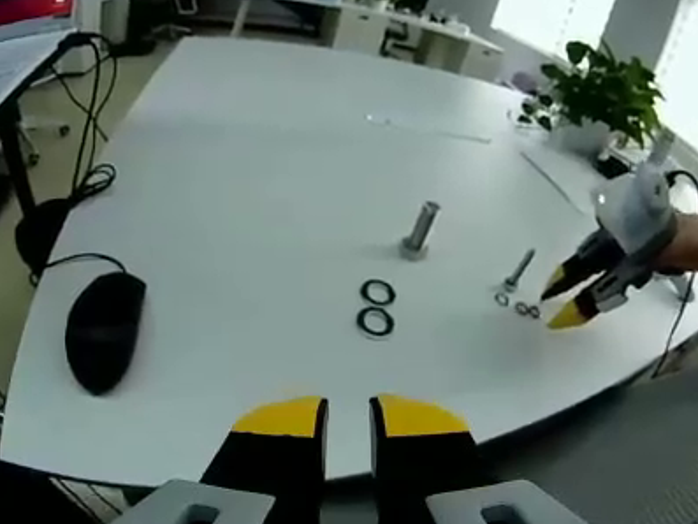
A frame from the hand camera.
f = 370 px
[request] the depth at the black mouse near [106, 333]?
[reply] 23.3 cm.
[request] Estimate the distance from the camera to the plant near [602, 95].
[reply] 79.3 cm.
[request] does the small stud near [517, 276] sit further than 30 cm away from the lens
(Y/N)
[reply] Y.
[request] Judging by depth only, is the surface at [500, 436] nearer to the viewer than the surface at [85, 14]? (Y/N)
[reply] Y.
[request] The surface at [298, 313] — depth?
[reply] 33.1 cm.
